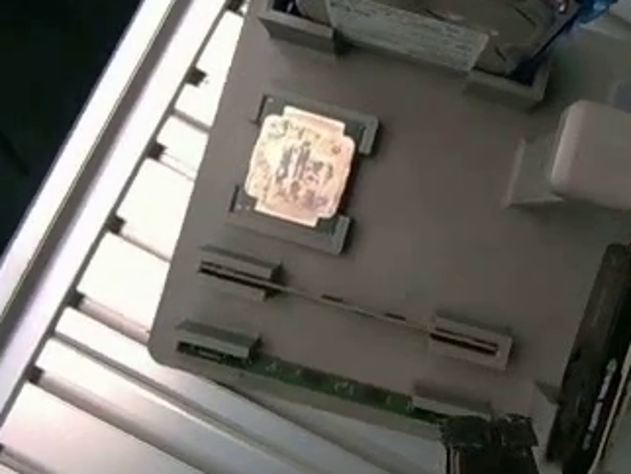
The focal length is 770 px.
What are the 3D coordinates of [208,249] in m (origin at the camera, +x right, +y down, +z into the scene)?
(-0.047, 0.005, 0.359)

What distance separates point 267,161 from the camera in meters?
0.353

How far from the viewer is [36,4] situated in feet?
3.975

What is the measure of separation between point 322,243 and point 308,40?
0.300ft

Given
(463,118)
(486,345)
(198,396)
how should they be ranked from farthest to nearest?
1. (198,396)
2. (463,118)
3. (486,345)

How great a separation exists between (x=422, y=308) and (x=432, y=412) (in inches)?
1.85

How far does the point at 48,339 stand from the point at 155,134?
0.110 m

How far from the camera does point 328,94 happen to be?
1.187 ft

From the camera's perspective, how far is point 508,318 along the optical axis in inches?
14.00

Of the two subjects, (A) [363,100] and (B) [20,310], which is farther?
(B) [20,310]

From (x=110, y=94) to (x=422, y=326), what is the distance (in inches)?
7.21

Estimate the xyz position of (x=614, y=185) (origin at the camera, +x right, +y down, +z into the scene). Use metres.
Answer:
(0.088, -0.015, 0.218)

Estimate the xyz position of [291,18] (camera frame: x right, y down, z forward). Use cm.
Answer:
(-1.0, -9.2, 32.5)

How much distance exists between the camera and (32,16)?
1.213 metres

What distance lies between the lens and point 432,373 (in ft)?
1.183

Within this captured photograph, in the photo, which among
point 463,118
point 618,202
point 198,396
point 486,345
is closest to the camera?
point 618,202

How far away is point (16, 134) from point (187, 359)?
979 millimetres

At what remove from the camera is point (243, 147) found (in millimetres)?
367

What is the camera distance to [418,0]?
24.6cm

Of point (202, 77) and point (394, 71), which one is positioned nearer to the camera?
point (394, 71)

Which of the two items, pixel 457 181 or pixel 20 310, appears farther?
pixel 20 310

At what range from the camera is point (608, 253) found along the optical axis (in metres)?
0.317

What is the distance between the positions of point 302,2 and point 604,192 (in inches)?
5.80
